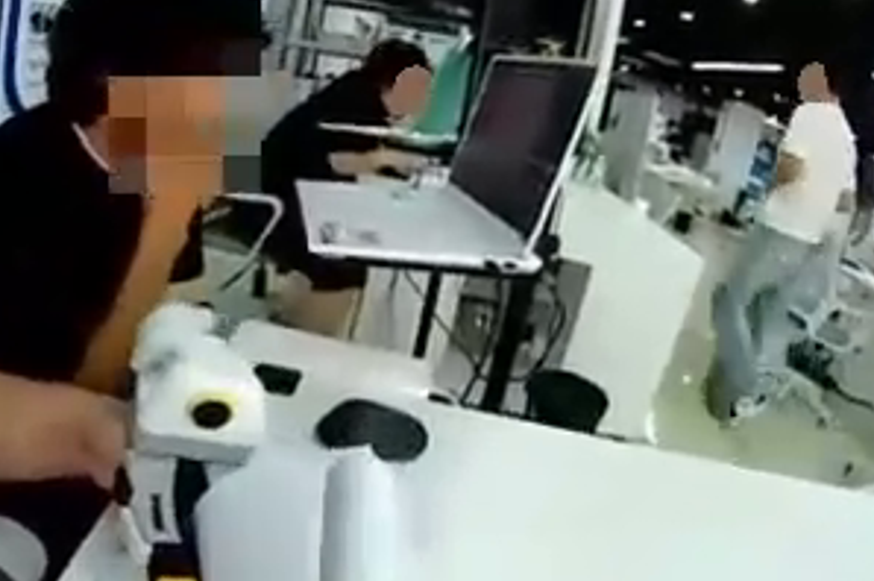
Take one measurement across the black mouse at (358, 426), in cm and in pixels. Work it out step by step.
Actual size ≈ 9.7 cm
Edge pixels: (322, 418), (425, 442)
Apparent size = √((425 − 322)² + (442 − 418)²) = 106 px
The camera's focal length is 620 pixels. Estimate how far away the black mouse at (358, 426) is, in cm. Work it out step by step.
Depth = focal length × actual size ÷ apparent size = 620 × 9.7 ÷ 106 = 56.7 cm
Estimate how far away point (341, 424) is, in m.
0.56
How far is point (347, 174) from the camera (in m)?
1.72
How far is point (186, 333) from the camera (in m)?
0.35
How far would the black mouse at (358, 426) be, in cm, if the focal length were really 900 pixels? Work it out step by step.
Depth = focal length × actual size ÷ apparent size = 900 × 9.7 ÷ 106 = 82.4 cm
